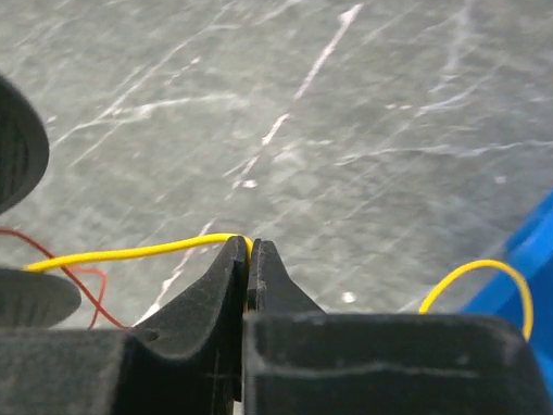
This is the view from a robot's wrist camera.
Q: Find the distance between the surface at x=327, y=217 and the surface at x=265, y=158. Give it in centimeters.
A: 6.9
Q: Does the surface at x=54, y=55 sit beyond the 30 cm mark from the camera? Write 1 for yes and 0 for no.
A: 1
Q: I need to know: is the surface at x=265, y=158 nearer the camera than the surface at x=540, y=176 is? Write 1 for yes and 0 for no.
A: 0
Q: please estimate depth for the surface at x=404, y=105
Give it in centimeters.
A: 35.3
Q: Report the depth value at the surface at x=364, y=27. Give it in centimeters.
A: 37.9
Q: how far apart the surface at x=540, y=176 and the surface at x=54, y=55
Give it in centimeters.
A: 43.3
